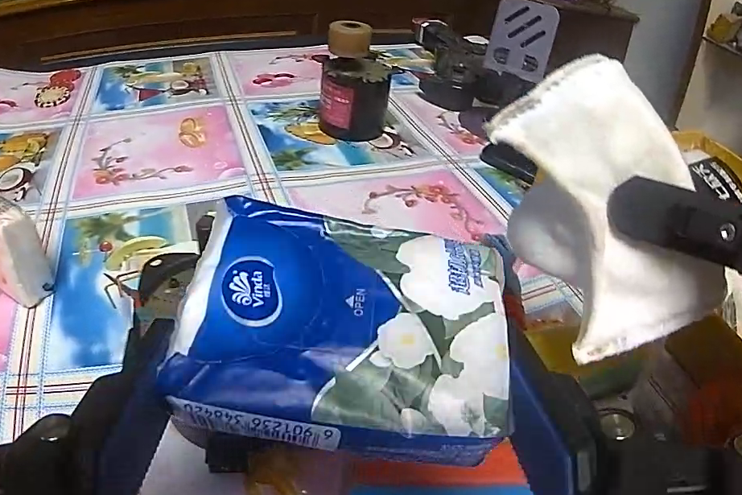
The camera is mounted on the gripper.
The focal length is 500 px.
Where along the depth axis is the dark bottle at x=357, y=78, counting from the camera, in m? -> approx. 0.376 m
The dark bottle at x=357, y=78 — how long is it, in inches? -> approx. 3.7 in
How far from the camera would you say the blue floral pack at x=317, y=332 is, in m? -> approx. 0.100 m
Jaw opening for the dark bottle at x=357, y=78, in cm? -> approx. 5.3 cm
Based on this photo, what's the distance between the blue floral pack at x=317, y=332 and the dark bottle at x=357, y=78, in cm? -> approx. 30.1 cm
